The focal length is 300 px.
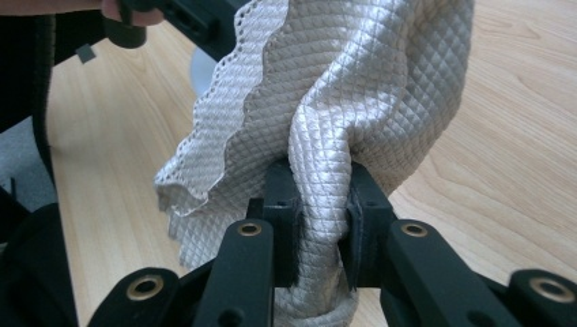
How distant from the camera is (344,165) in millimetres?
79

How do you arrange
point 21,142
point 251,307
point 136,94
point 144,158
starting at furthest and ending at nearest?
point 21,142, point 136,94, point 144,158, point 251,307

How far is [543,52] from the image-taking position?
23.5cm

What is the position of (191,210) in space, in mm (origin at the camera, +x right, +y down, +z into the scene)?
(-34, 16, 103)

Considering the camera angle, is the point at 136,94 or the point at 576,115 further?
the point at 136,94

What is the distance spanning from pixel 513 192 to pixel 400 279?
0.163m

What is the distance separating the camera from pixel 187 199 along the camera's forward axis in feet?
0.345

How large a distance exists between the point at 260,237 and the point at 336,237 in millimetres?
21

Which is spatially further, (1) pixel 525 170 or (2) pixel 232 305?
(1) pixel 525 170

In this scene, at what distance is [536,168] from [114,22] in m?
0.277

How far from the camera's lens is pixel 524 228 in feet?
0.549

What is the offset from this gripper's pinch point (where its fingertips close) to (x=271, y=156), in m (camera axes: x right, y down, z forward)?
(-0.014, -0.009, -0.021)

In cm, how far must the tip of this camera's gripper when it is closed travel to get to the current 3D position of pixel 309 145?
3.5

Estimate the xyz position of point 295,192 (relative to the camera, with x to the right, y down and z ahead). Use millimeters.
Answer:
(2, 8, 80)

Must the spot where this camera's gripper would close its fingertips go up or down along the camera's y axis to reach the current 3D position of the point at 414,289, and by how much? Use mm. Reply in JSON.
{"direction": "down", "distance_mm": 17}

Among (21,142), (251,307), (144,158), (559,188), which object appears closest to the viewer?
(251,307)

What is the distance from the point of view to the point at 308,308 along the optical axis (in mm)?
84

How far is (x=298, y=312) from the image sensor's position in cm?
8.6

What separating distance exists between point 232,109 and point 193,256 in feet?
0.174

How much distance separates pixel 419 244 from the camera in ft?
0.206

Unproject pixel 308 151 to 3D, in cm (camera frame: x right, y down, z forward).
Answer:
(0.5, -0.3, 8.0)

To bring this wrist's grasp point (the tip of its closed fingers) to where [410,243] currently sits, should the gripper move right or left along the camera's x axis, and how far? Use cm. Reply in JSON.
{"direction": "right", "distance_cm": 1.7}

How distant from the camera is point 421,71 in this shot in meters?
0.075

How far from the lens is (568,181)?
176 mm

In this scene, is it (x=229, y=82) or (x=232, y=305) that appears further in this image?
(x=229, y=82)
